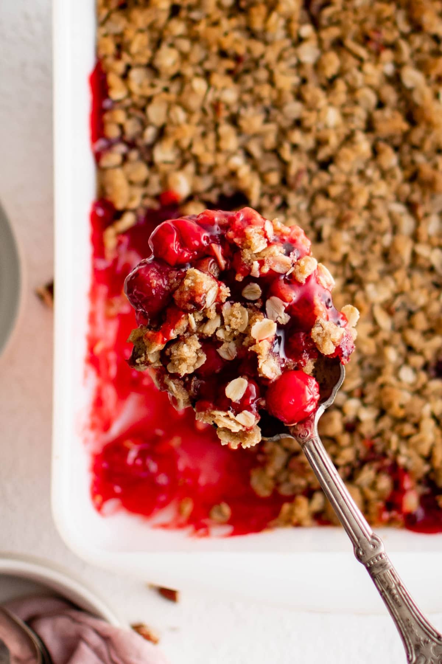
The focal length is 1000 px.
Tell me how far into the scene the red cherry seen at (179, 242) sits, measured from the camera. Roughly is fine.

33 centimetres

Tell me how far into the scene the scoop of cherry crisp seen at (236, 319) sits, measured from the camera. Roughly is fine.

33 centimetres

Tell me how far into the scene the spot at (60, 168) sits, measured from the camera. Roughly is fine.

40 centimetres

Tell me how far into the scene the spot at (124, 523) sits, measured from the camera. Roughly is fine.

43 centimetres

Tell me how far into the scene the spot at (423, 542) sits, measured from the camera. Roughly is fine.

43 centimetres

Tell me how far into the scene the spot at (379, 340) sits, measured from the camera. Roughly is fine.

44 centimetres

